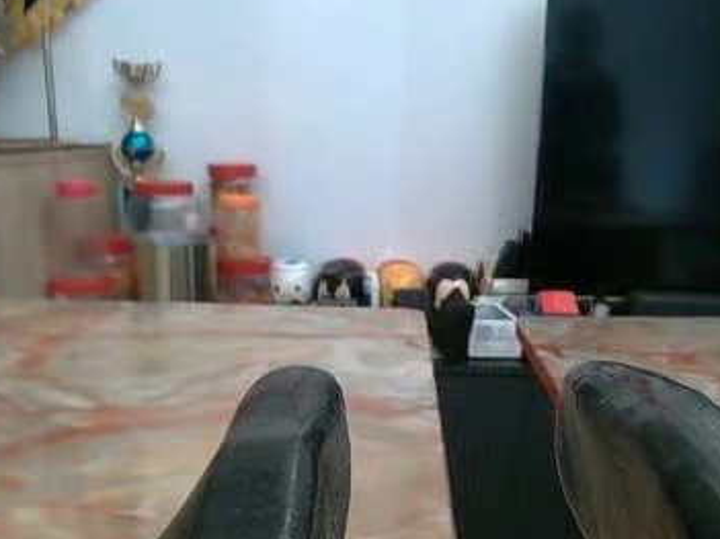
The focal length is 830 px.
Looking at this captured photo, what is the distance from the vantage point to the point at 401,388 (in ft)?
2.261

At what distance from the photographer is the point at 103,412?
610mm

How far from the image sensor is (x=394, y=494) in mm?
475

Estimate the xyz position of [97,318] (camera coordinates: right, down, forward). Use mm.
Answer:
(-294, 56, 923)

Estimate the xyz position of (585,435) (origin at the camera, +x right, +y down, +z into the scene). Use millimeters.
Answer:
(26, 19, 93)

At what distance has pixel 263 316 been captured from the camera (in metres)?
0.947

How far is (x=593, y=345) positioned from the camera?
844 mm

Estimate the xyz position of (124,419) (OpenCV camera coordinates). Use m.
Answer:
(-0.174, 0.111, 0.601)

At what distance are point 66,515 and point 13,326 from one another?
494 millimetres

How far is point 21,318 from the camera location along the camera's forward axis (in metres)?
0.918

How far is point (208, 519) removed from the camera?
2.62 inches

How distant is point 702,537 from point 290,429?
0.038 m

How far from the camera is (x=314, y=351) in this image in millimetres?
809

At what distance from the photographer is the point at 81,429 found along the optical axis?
576 mm
